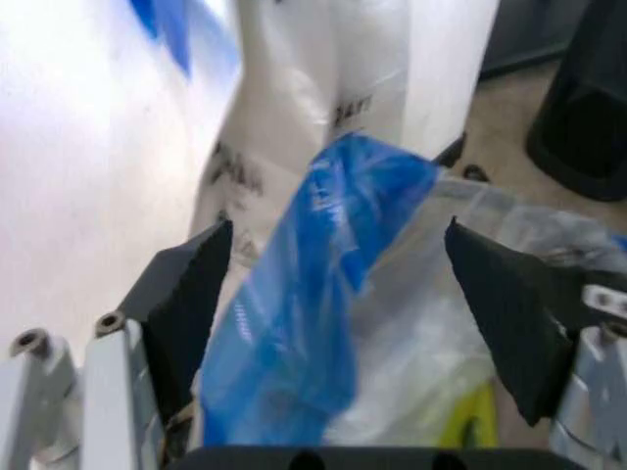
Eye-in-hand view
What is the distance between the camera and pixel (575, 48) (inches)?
Around 25.3 in.
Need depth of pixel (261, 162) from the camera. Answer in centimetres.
Around 28.4 cm.
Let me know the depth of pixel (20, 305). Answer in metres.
Around 0.268 m.
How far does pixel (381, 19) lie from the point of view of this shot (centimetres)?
Around 31.6 cm.
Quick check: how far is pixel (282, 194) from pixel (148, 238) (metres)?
Around 0.145 m.
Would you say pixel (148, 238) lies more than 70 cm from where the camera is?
No.
